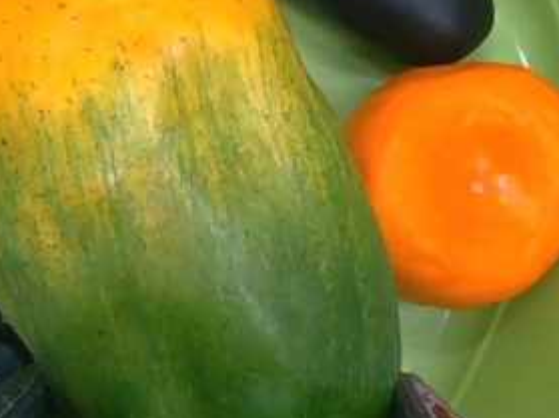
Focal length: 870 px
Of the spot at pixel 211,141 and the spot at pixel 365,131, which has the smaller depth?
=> The spot at pixel 211,141.
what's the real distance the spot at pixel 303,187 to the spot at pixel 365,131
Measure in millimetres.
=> Approx. 145 millimetres.
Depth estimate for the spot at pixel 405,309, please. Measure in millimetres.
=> Approx. 307 millimetres.
